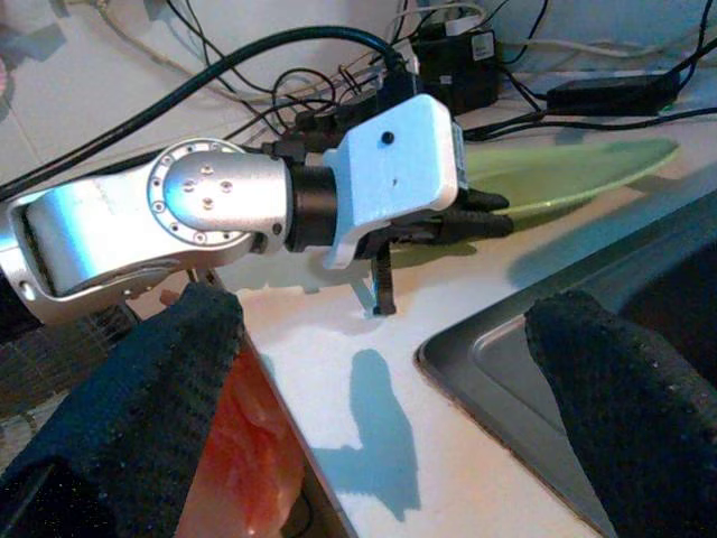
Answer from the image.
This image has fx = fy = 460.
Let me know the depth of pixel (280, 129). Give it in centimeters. Around 79.1 cm
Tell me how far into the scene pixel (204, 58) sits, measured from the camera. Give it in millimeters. Around 705 mm
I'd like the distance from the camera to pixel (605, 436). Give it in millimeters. Around 75 mm
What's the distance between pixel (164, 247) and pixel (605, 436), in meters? Around 0.185 m
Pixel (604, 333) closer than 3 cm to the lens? No
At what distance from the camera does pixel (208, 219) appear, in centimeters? Around 20.9 cm
